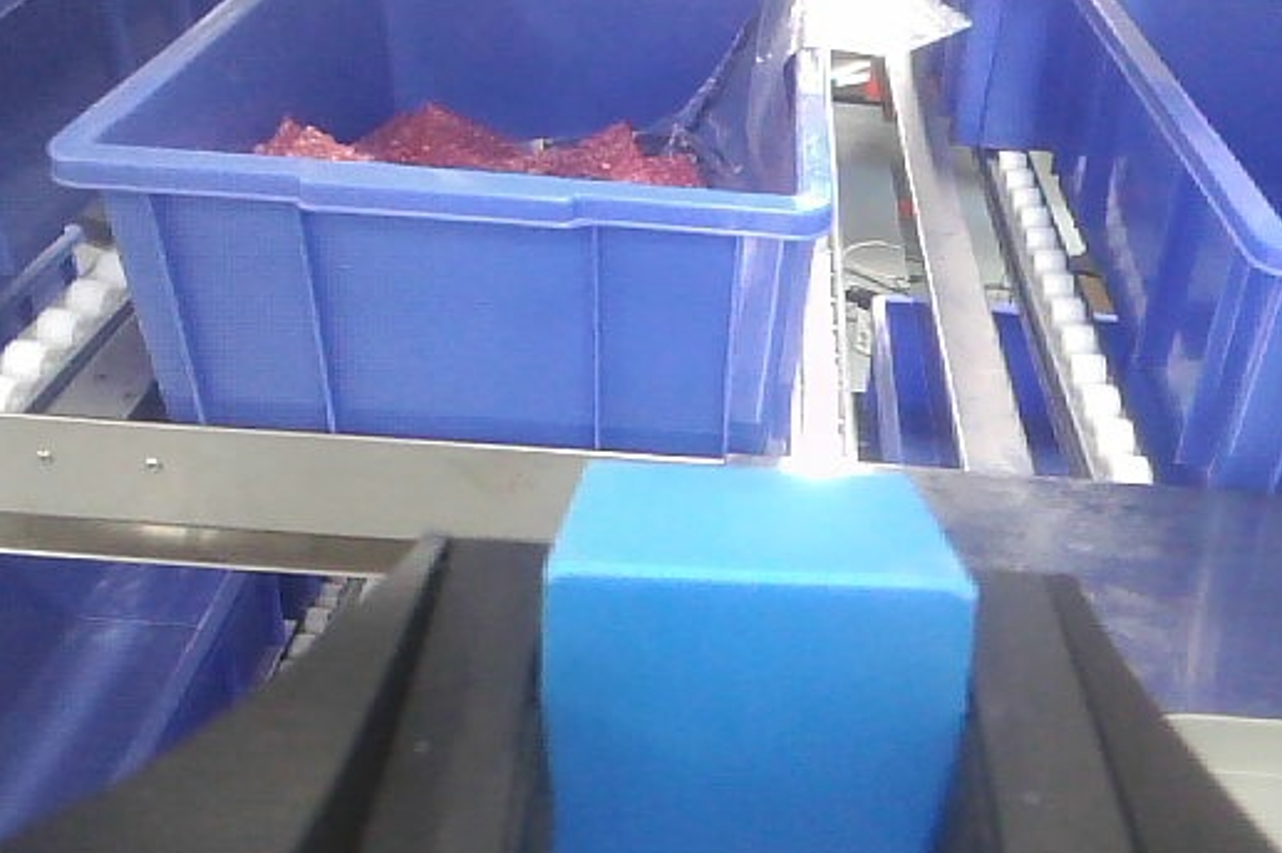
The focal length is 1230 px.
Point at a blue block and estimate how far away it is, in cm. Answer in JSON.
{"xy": [760, 645], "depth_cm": 9.5}
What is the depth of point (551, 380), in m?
0.61
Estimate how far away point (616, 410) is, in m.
0.62
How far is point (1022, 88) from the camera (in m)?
1.00
